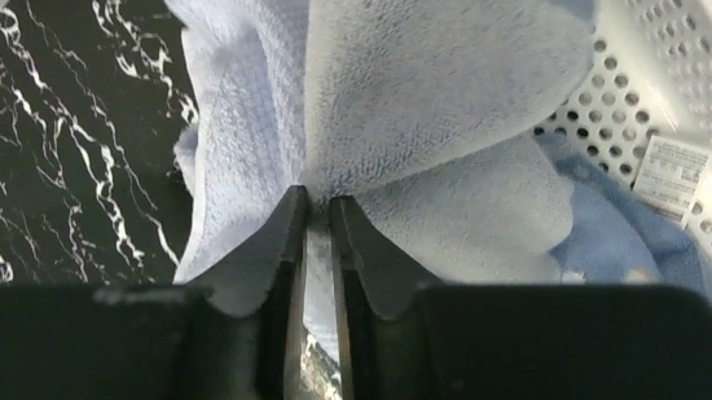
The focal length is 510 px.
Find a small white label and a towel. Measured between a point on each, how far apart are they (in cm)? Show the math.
Small white label: at (673, 167), depth ≈ 27.9 cm
Towel: at (377, 47), depth ≈ 13.9 cm
Gap in the image plane ≈ 18.5 cm
Depth gap = 27.9 - 13.9 = 14.0 cm
Total distance = √(gap in the image plane² + depth gap²) = √(18.5² + 14.0²) = 23.2 cm
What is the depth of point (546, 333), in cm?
3.2
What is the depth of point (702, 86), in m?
0.248
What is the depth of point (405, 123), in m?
0.145
